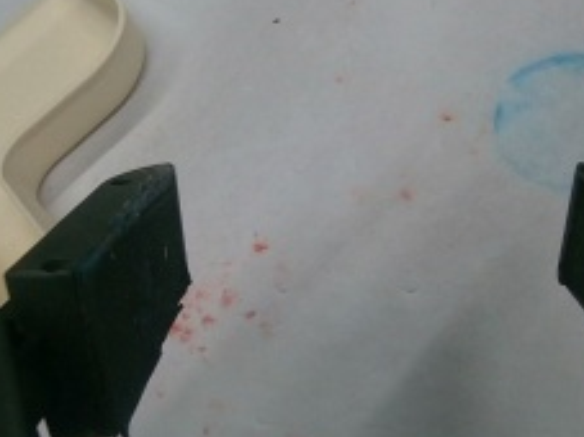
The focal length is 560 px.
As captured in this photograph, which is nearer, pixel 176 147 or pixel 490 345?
pixel 490 345

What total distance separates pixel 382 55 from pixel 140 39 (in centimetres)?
9.6

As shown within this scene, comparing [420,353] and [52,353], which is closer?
[52,353]

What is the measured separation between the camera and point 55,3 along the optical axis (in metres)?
0.277

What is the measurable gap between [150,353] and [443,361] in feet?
0.243

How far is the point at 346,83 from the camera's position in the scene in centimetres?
19.1

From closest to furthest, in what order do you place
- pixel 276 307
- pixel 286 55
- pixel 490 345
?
1. pixel 490 345
2. pixel 276 307
3. pixel 286 55

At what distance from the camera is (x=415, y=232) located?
154 mm

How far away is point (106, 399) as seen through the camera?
8.0cm

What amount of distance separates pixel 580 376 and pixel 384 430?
47 millimetres

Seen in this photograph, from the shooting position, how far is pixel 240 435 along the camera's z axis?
0.468ft

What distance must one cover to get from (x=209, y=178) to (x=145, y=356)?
0.341 ft

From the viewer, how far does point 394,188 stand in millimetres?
163

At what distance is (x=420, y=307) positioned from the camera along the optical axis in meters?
0.143

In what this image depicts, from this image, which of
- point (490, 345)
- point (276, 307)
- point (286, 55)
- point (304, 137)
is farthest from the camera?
point (286, 55)

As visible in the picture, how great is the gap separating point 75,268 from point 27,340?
0.013 metres

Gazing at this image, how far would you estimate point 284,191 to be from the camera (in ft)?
0.580

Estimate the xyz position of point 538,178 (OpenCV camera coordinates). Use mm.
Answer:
(69, -11, 149)

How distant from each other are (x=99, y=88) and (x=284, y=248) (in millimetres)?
97

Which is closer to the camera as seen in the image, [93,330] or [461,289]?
[93,330]

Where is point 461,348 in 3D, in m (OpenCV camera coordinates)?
(0.042, 0.032, 0.134)

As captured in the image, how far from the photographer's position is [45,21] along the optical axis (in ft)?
0.890

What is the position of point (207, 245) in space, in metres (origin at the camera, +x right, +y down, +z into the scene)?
(-0.026, 0.008, 0.176)
